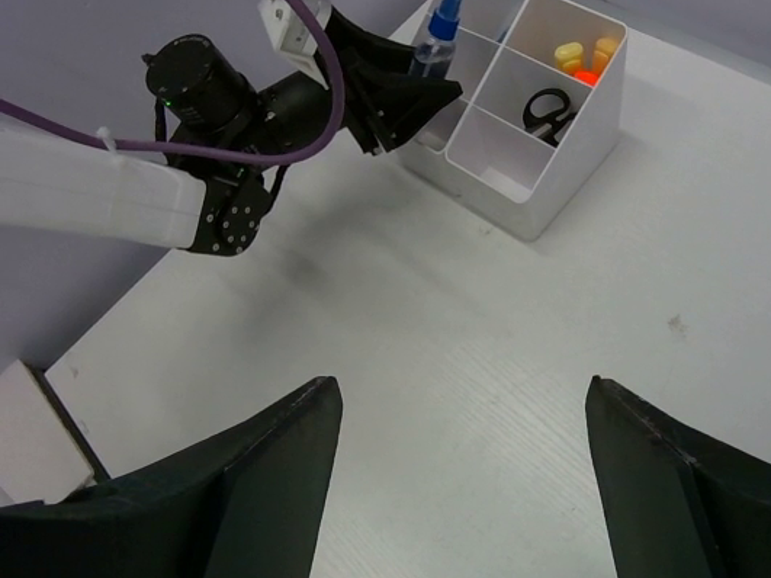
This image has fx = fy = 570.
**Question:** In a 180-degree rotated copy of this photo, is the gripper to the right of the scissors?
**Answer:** Yes.

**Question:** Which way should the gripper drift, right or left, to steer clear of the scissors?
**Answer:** Left.

